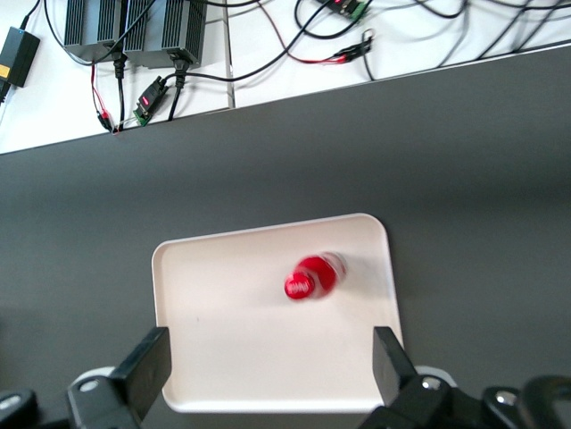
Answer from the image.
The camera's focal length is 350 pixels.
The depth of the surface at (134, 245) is 57.9 centimetres.
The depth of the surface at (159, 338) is 13.1 centimetres.
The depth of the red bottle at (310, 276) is 34.8 centimetres.
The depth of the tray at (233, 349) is 52.0 centimetres.
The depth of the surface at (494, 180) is 45.2 centimetres.
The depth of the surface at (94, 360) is 58.1 centimetres.
